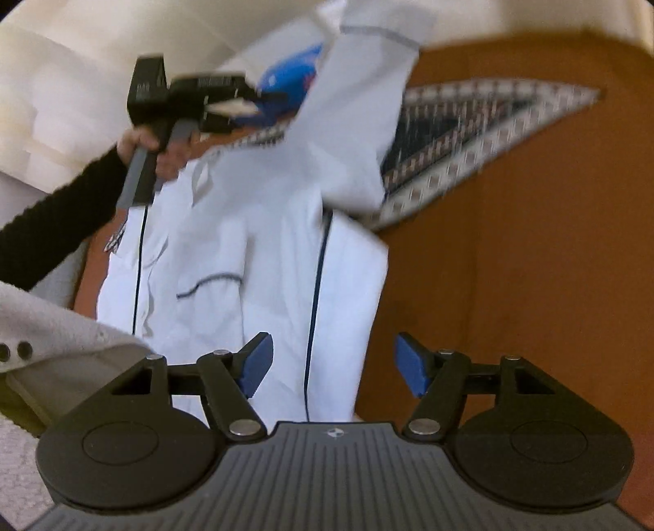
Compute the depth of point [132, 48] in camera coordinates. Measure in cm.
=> About 35.9 cm.
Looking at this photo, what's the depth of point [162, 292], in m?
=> The camera is 0.412 m from point [162, 292].
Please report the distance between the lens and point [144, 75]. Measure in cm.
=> About 23.9 cm from the camera.
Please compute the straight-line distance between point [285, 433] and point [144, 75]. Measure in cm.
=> Around 36.1 cm, point to point.
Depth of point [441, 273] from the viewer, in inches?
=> Somewhere near 9.1 in.
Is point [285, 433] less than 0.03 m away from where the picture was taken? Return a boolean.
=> False
